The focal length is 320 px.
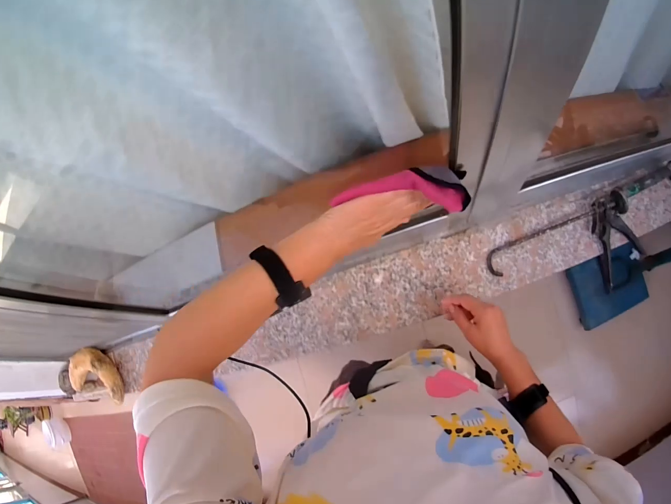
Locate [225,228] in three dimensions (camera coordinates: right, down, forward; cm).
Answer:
(-24.9, -5.5, 69.7)

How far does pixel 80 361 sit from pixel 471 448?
39.00 inches

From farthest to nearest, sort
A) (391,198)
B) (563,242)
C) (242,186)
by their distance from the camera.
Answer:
1. (242,186)
2. (563,242)
3. (391,198)

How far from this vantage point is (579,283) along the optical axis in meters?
1.04

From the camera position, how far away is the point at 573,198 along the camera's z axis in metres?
0.48

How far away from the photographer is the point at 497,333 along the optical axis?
0.40 m

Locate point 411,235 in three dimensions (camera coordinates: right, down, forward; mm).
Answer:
(134, -29, 562)

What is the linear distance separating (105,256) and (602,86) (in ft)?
4.06

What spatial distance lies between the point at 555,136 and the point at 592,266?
0.88 m

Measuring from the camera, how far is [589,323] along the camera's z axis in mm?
1022

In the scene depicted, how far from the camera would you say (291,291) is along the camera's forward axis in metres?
0.33

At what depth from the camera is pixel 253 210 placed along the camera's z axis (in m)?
0.73

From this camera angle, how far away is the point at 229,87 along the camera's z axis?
0.39 m

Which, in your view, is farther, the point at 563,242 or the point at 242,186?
the point at 242,186

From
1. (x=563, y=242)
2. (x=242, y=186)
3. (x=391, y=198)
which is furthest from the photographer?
(x=242, y=186)

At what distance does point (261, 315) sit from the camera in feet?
1.02

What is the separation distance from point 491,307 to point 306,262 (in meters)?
0.28

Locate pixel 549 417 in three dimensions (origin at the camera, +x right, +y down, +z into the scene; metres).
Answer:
(0.287, 0.220, 0.319)

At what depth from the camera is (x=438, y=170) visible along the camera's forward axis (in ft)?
1.04

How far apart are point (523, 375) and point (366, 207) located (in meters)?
0.32

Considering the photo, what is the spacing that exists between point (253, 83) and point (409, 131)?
273 mm

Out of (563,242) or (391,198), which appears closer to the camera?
(391,198)
